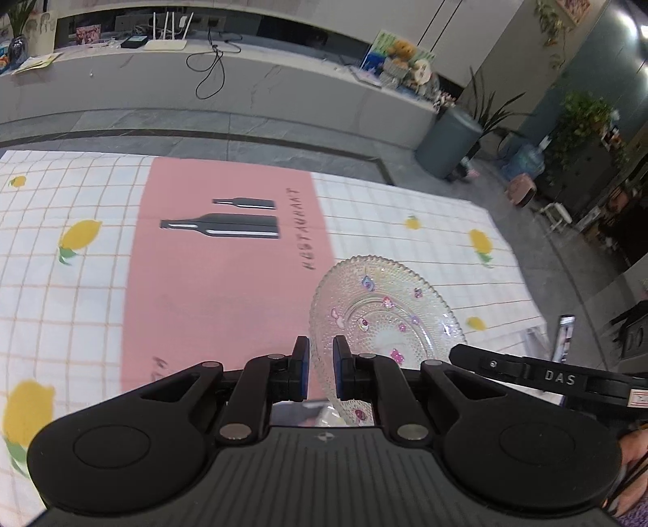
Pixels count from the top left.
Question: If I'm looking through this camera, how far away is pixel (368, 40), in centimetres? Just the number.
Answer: 124.6

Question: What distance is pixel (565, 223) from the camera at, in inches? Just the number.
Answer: 79.9

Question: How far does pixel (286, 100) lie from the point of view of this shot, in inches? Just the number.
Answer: 49.5

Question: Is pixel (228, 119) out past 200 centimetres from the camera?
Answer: no

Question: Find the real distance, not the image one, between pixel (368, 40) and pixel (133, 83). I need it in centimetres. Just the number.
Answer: 118.0

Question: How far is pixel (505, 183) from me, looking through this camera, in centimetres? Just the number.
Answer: 209.1

